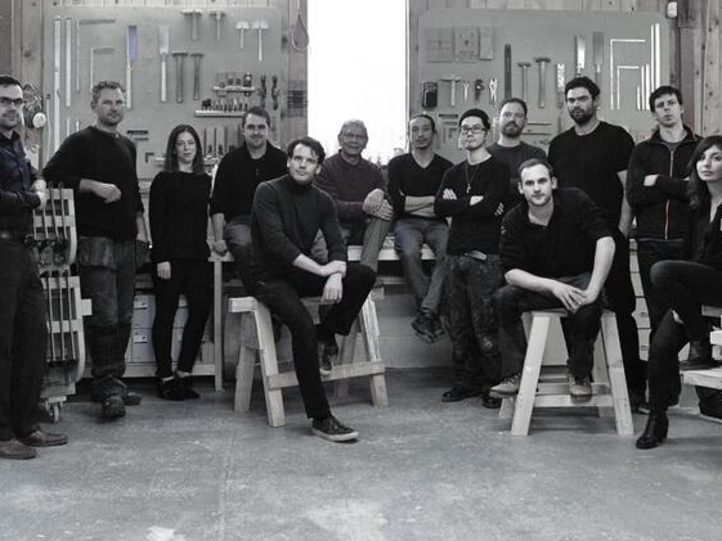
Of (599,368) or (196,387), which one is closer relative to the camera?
(599,368)

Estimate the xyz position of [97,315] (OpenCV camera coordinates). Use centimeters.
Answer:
(-120, 20, 404)

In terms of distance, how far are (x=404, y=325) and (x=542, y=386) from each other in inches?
68.4

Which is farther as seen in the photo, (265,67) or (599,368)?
(265,67)

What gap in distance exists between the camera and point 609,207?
4116 mm

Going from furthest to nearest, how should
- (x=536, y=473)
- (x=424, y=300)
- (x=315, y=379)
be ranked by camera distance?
(x=424, y=300)
(x=315, y=379)
(x=536, y=473)

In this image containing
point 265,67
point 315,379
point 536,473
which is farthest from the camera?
point 265,67

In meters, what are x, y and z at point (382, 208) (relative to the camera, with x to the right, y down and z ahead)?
(0.11, -0.32, 4.53)

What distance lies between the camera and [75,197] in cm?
403

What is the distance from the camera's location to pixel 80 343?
374 centimetres

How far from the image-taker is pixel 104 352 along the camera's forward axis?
4.10 meters

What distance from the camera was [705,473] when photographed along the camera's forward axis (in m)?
2.93

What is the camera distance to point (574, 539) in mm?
2292

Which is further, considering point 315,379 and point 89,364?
point 89,364

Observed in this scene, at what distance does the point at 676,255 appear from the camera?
12.5 ft

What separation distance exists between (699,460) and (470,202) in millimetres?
1564

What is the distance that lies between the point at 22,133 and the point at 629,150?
3.64 m

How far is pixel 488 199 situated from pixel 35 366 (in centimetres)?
207

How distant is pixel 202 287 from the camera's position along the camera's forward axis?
4.43 m

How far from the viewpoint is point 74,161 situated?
402 centimetres

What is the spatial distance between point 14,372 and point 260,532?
1444 mm

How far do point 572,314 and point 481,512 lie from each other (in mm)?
1209

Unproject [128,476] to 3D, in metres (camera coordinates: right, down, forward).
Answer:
(-0.77, 0.68, 2.95)
